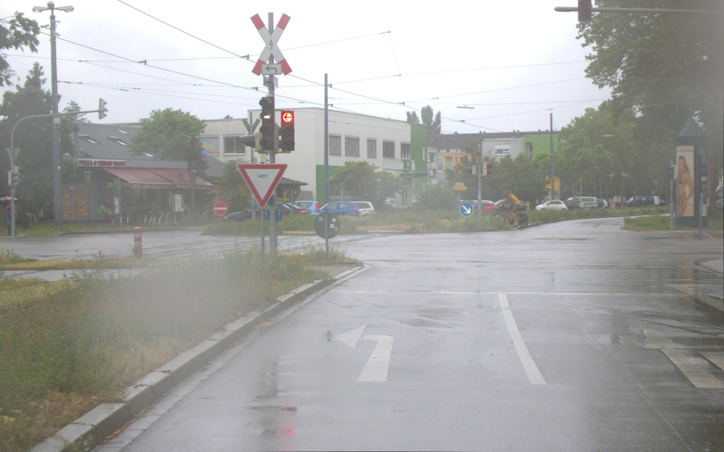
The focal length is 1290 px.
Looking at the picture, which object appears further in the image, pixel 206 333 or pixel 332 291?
pixel 332 291

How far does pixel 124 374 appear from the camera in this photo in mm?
9546

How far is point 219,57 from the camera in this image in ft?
68.6

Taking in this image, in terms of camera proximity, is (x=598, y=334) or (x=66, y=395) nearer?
(x=66, y=395)

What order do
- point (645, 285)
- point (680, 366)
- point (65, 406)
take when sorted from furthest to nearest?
point (645, 285) → point (680, 366) → point (65, 406)

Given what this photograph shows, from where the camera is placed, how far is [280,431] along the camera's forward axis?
21236mm

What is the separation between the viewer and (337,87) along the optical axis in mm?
26220

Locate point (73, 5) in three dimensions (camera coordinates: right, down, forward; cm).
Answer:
(-1356, -1016, 6126)

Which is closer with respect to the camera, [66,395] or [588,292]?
[66,395]

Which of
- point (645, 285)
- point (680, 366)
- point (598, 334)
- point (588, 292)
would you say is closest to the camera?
point (680, 366)

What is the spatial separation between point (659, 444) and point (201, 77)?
18.8 metres

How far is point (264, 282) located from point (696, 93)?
169 ft

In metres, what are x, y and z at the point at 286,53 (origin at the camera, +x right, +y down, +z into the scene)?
(-1.47, -3.37, 26.05)

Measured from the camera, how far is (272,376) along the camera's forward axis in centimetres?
2132

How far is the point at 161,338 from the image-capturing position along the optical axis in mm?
12849

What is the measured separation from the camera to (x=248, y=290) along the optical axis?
16851 millimetres

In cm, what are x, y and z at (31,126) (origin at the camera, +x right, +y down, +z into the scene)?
(-1738, -499, 6851)

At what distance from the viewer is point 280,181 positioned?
2122 cm

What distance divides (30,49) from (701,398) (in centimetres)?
571

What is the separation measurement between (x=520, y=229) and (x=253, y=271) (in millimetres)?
36744

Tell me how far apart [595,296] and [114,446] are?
13727mm

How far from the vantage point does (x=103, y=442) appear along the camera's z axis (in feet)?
25.8

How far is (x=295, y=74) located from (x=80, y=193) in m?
55.4
